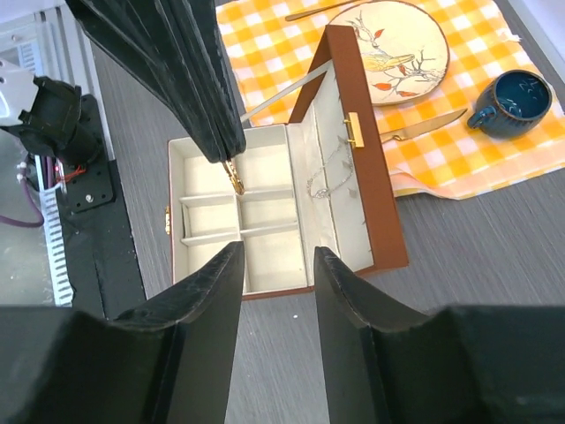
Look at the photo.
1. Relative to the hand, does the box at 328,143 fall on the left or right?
right
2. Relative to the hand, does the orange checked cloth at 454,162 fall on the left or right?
right
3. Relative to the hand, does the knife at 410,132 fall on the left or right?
right
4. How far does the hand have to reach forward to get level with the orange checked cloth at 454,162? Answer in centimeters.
29.5 centimeters
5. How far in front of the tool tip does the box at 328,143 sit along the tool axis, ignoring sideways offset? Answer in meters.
0.223 meters
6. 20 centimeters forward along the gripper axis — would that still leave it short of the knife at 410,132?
yes
